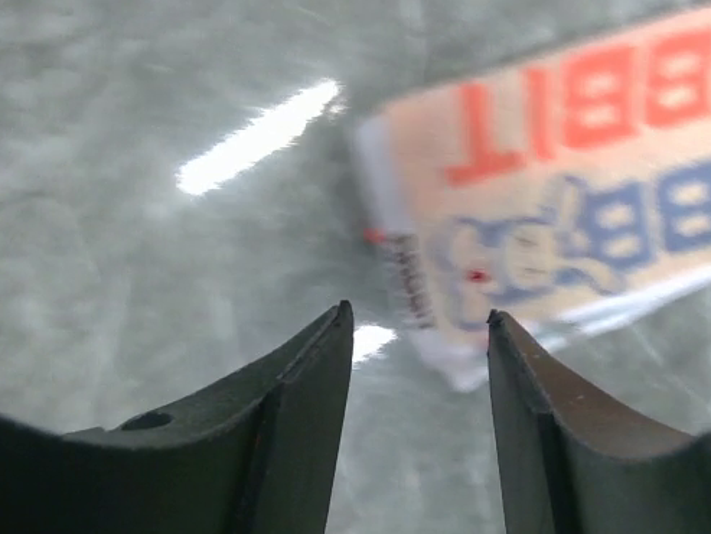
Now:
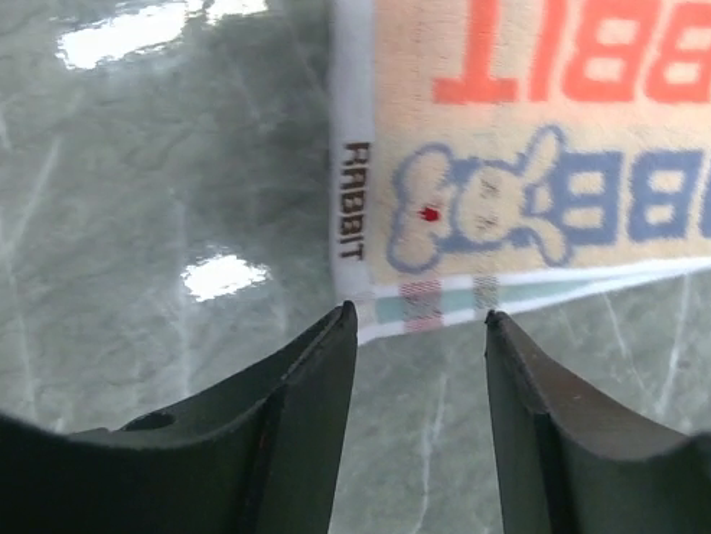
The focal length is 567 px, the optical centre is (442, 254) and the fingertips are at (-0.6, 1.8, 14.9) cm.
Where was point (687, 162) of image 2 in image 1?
[707, 173]
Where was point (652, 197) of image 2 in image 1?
[681, 212]
